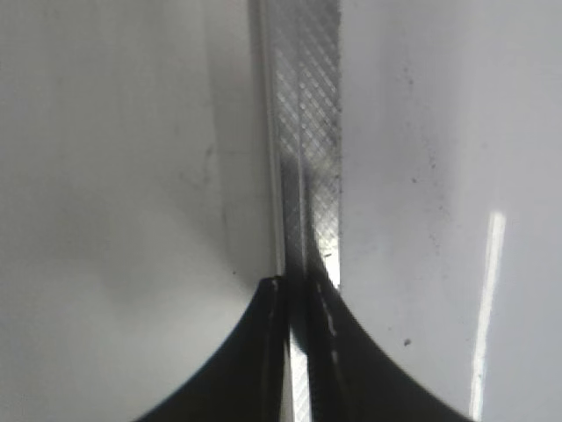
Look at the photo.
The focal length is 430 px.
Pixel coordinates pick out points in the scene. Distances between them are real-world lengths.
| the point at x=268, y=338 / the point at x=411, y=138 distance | 0.060 meters |
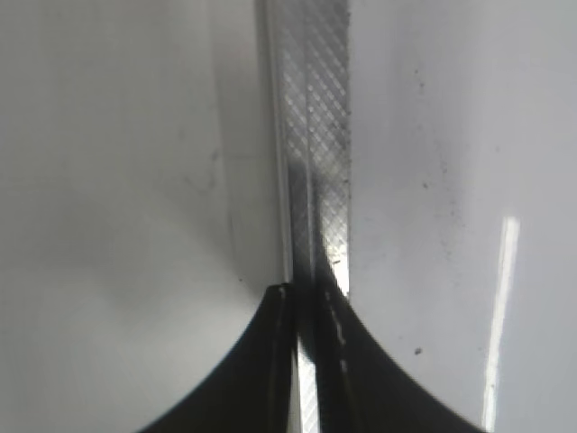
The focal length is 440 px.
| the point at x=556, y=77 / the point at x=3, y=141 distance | 0.133 meters |
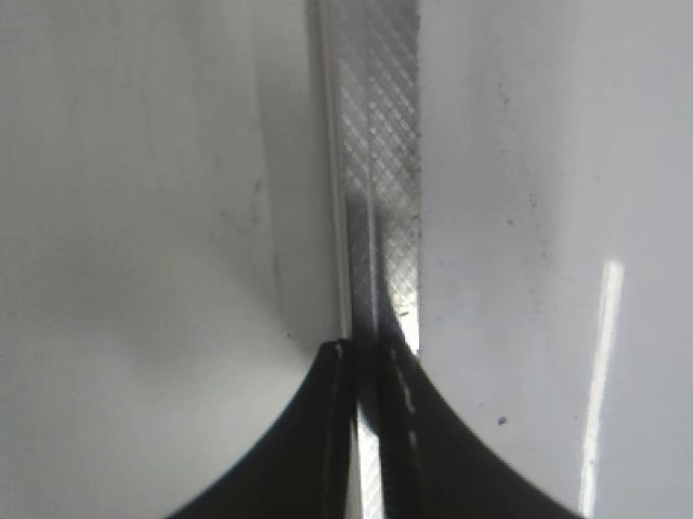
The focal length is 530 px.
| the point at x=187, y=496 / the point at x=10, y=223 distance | 0.074 meters |
